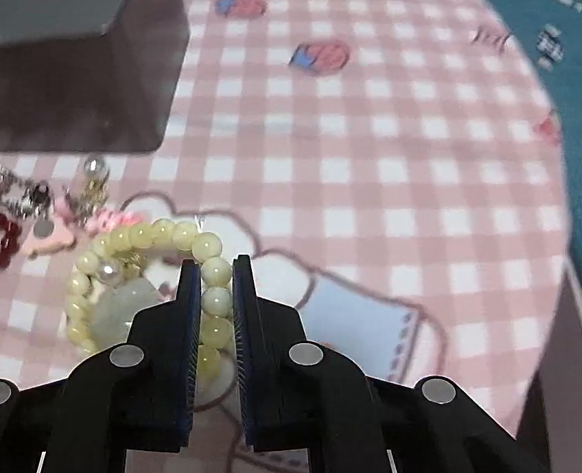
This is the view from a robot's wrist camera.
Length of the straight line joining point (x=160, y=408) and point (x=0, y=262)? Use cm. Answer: 12.7 cm.
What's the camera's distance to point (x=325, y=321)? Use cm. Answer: 14.8 cm.
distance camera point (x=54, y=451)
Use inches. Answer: 2.1 in.
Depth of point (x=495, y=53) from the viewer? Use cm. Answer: 21.3 cm.
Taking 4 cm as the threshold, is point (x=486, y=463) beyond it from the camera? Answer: Yes.
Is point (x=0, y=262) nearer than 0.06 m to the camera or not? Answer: No.
